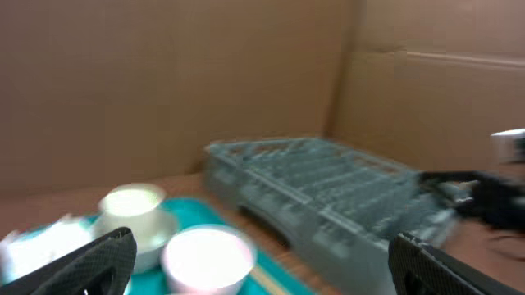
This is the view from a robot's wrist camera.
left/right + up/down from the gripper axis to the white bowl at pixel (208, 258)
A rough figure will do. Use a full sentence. To line the gripper up with the white bowl at pixel (208, 258) in its own frame, it should move 8 centimetres left and 25 centimetres down.
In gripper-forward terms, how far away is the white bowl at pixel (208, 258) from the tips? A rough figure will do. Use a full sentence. In the pointing direction, the distance still to close between the jaws and the white bowl at pixel (208, 258) is 21 centimetres.
